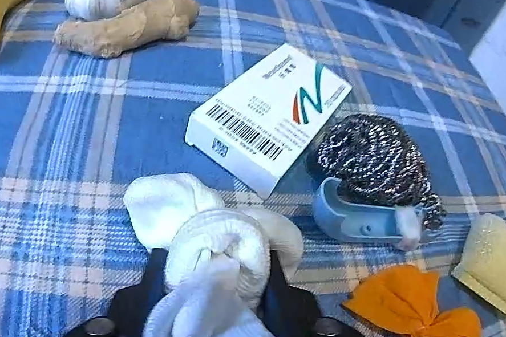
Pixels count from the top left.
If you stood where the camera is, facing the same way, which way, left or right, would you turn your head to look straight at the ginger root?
Left.
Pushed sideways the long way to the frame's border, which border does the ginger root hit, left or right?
Right.
